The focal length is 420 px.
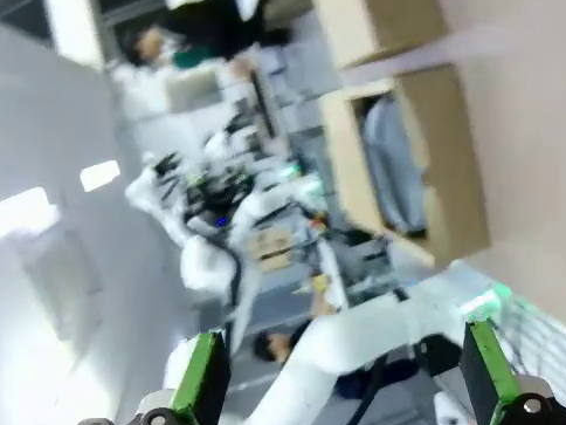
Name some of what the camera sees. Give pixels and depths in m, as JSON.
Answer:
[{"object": "box", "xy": [457, 192], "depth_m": 0.484}]

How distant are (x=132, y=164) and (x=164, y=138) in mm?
554

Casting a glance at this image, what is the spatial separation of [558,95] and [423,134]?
0.17 metres

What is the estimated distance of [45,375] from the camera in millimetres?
2091

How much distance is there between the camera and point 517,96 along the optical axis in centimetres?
36.4

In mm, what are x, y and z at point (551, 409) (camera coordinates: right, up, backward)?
(66, -49, -83)

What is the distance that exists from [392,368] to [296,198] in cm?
154.3

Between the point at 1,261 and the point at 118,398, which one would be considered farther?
the point at 118,398

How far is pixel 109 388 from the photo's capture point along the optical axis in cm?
279.0

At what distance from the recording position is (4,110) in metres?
2.52

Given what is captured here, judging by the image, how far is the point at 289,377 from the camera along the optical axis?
79.0cm

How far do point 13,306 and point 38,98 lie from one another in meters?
1.90

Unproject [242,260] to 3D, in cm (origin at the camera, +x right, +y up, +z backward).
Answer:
(-9.1, -10.6, -94.5)

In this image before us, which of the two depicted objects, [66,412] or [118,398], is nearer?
[66,412]

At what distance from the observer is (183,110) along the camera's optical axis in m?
5.60

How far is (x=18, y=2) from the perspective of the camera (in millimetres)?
4088

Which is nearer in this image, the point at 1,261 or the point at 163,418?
the point at 163,418

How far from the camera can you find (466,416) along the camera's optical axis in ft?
2.94
